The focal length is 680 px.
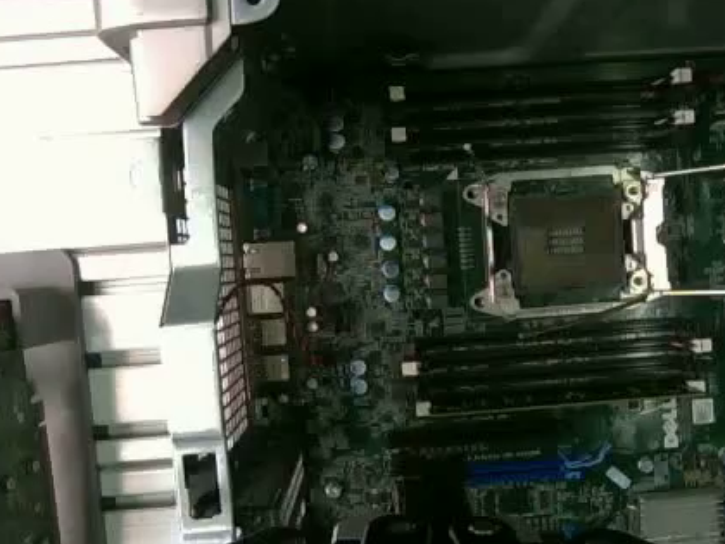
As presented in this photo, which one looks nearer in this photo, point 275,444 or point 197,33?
point 197,33

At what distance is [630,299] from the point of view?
347 millimetres

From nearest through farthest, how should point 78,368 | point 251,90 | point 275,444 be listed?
point 251,90, point 275,444, point 78,368

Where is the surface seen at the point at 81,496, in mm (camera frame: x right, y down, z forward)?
(-152, 122, 373)

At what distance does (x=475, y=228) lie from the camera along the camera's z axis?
349mm

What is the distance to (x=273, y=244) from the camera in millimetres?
324

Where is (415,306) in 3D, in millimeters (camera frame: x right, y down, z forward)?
(28, 18, 352)

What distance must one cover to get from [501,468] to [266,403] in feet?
0.415

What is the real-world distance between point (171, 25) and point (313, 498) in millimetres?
248

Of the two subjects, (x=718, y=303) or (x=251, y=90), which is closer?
(x=251, y=90)

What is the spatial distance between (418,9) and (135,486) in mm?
288

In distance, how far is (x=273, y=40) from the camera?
0.271 m

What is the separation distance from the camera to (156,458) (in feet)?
1.232

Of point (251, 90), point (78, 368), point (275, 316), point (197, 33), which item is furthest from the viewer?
point (78, 368)

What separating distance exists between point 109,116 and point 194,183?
0.597 ft

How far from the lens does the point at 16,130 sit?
1.225ft

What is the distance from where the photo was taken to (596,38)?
1.038ft

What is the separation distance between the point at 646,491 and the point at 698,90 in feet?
0.688

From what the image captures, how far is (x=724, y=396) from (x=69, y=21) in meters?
0.403

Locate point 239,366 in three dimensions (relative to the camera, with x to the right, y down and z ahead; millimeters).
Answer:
(-55, 43, 307)

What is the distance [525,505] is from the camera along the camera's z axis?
0.353 meters

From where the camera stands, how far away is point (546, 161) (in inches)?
13.70
